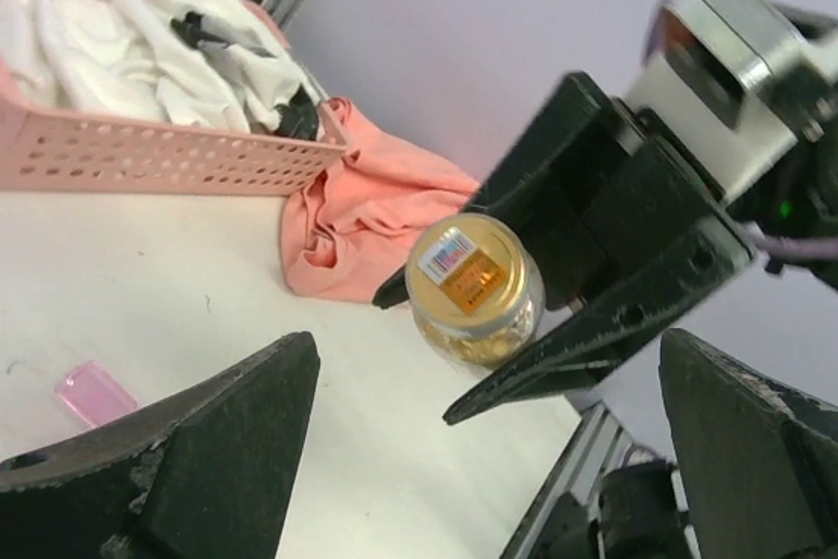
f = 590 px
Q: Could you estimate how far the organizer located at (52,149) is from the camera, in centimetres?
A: Around 38.0 cm
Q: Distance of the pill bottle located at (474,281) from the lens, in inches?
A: Around 7.4 in
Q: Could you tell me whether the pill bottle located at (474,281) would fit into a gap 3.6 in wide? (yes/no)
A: Yes
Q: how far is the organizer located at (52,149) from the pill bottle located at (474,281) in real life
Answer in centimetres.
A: Around 35.0 cm
